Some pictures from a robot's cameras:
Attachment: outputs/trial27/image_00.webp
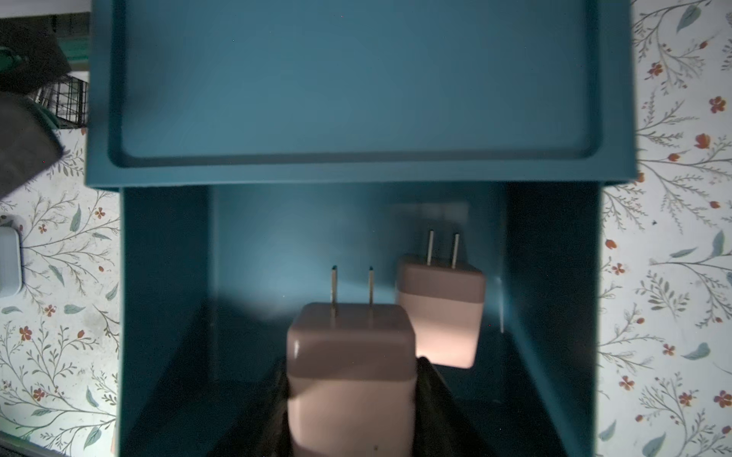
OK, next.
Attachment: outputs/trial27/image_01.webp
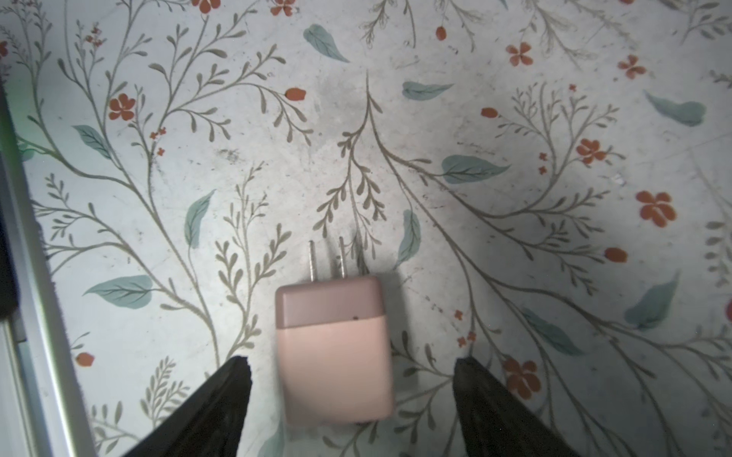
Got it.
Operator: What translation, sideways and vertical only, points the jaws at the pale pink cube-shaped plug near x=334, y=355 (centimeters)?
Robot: left by 0.9 cm, up by 0.5 cm
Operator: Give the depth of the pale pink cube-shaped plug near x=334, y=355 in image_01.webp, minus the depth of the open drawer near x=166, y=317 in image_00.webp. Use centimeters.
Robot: -4.3 cm
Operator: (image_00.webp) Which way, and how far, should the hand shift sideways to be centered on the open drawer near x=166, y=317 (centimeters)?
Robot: left by 10.4 cm
